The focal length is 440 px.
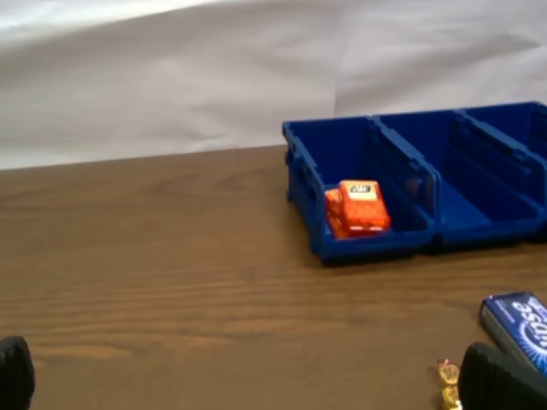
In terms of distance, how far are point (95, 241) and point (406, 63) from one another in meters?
0.45

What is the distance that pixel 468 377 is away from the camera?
0.09m

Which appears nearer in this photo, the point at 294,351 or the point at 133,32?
the point at 294,351

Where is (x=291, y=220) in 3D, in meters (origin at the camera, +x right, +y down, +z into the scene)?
(0.018, 0.016, 0.467)

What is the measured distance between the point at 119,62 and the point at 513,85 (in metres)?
0.54

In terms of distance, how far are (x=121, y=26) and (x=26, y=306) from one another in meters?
0.34

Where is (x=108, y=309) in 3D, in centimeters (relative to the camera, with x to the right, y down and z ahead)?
(-13.5, 8.5, 35.1)

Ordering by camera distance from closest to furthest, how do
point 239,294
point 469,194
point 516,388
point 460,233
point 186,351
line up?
point 516,388
point 186,351
point 239,294
point 460,233
point 469,194

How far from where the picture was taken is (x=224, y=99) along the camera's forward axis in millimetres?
583

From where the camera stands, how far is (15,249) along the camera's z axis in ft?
1.38

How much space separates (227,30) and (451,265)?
367mm

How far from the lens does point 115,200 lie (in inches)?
19.82

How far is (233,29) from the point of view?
1.768ft

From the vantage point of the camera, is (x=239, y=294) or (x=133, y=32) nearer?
(x=239, y=294)

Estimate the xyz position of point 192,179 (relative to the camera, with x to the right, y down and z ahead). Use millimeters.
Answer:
(-102, -31, 547)

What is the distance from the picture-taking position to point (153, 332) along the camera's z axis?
331 mm

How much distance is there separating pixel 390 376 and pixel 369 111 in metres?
0.41

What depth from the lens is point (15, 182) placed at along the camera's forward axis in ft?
1.79

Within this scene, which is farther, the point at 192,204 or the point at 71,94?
the point at 71,94

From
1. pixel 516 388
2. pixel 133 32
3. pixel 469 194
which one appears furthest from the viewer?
pixel 133 32

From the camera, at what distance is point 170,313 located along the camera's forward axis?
34.9 cm

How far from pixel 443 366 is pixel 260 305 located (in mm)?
138

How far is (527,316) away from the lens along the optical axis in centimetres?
31.3
